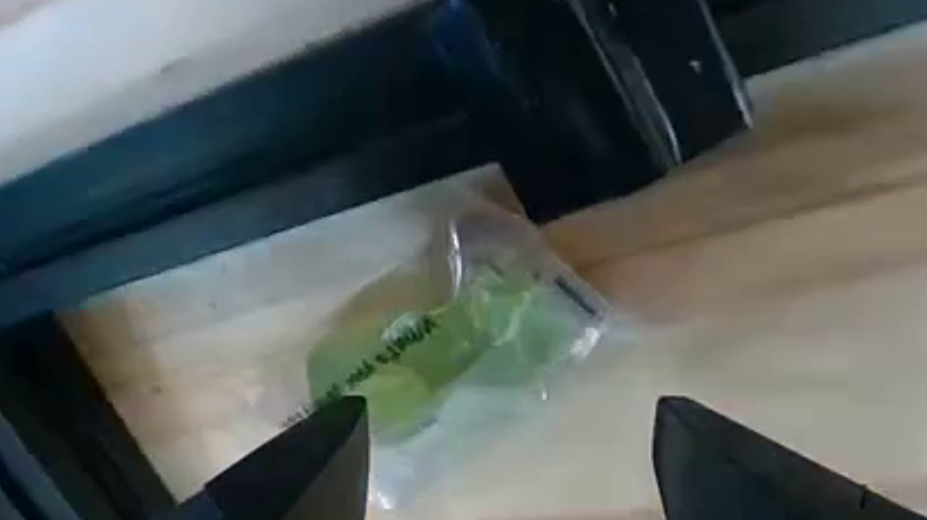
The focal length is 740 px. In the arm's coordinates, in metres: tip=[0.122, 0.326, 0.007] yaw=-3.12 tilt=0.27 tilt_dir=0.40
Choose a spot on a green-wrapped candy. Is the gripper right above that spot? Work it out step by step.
Green-wrapped candy: at (451, 347)
Where the gripper would land: (535, 390)
Offset right in the image ≈ -0.013 m
Offset up in the image ≈ 0.008 m
Image right, in the arm's axes = (cos(yaw), sin(yaw)) = (cos(-3.12), sin(-3.12)) = (-1.000, -0.022)
Image up, in the arm's axes = (-sin(yaw), cos(yaw)) = (0.022, -1.000)
Move = offset right × image right + offset up × image up = -0.013 × (-1.000, -0.022) + 0.008 × (0.022, -1.000) = (0.013, -0.008) m
Target = tip + move = (0.122, 0.326) + (0.013, -0.008) = (0.135, 0.318) m
Distance to move = √(0.013² + (-0.008)²) = 0.015 m
Lined up (within 0.02 m)? 0.015 < 0.02, so yes
